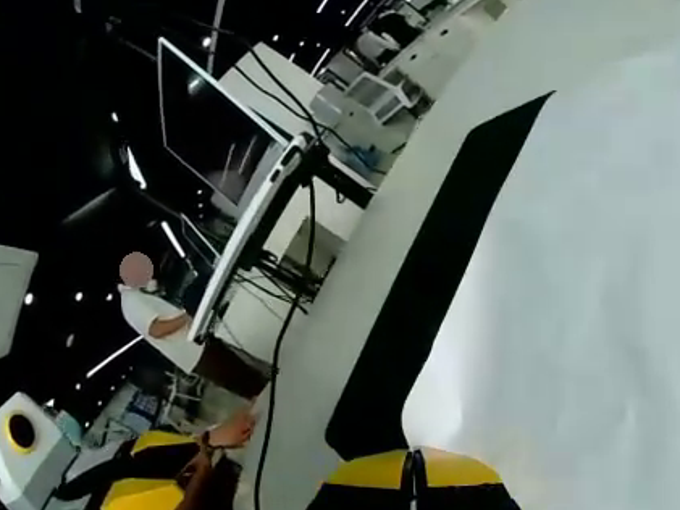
Input: Compute the depth of pixel (519,212) in camera coordinates. In inches, please. Roughly is fine. Say it as you would aloud.
Output: Seven inches.
Input: Looking at this photo, what's the depth of pixel (562,439), in inches? Roughly is fine. Say it as you would aloud.
Output: Three inches.
Input: What's the distance to pixel (496,304) from the camera position, in inches? Roughly is fine. Say it as you would aloud.
Output: Six inches.
